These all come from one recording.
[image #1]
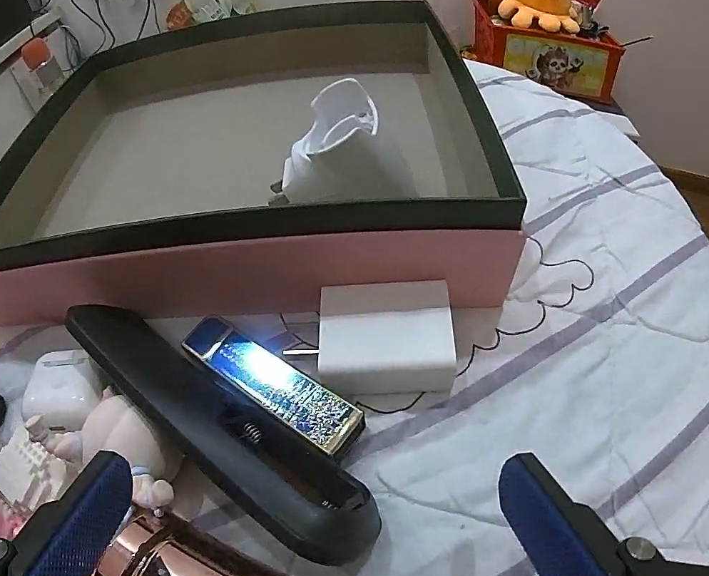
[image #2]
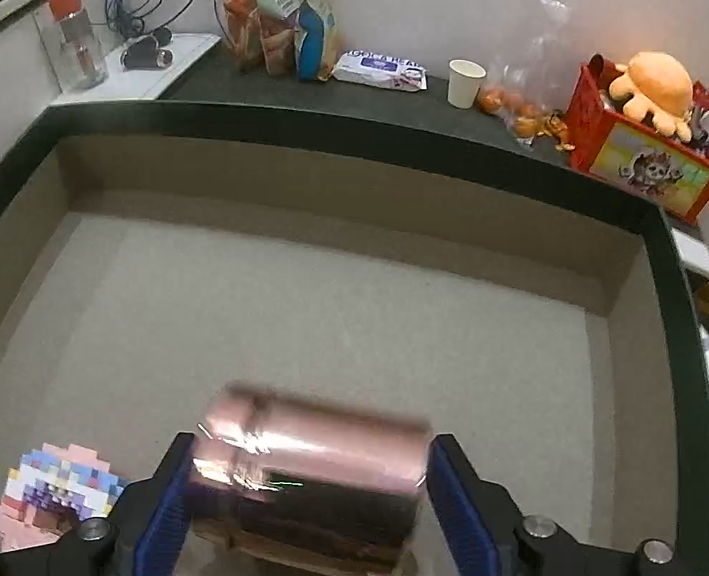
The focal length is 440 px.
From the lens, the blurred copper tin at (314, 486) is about 86 mm away.
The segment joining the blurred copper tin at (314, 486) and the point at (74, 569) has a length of 52 mm.
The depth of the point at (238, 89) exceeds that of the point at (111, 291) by 663 mm.
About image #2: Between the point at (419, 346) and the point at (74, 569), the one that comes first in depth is the point at (74, 569).
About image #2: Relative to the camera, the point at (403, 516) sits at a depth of 84 mm.
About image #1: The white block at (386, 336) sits 157 mm from the camera.
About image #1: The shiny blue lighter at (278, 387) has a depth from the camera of 156 mm.
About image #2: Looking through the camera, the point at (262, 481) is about 87 mm away.
